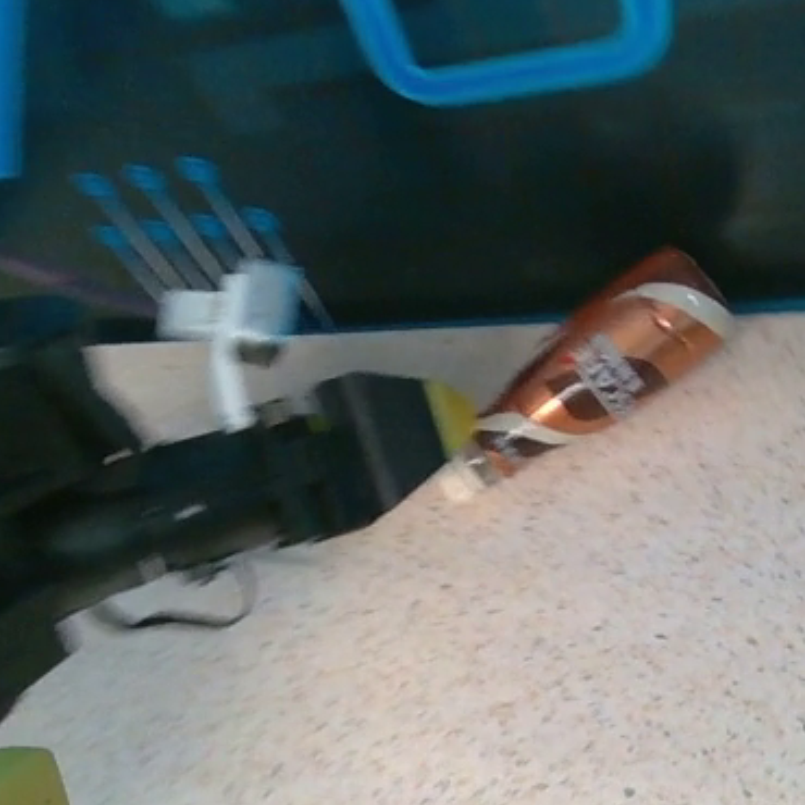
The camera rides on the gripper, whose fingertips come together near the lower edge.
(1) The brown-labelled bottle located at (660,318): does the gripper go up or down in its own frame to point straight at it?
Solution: Go down.
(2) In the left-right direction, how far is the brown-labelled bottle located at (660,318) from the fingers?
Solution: Something like 8.9 cm right.
